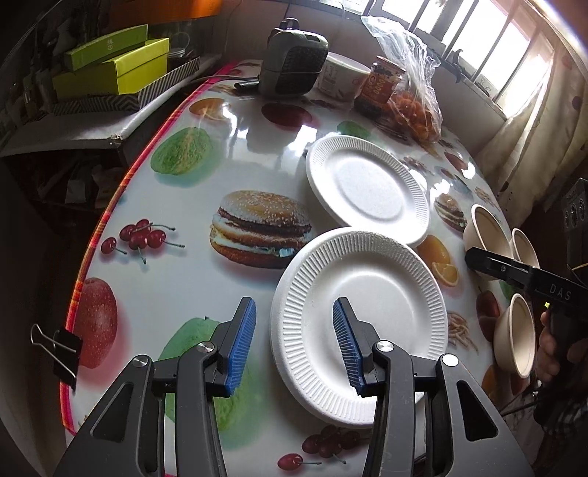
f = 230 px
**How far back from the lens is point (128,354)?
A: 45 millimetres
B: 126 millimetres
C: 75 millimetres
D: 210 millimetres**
B

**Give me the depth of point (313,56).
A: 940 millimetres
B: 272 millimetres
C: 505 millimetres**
B

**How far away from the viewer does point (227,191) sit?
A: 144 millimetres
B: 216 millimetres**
B

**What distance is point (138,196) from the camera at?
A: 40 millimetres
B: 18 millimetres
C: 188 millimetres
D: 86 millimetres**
C

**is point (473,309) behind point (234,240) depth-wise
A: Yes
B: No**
A

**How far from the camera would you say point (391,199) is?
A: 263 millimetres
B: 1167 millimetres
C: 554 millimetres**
A

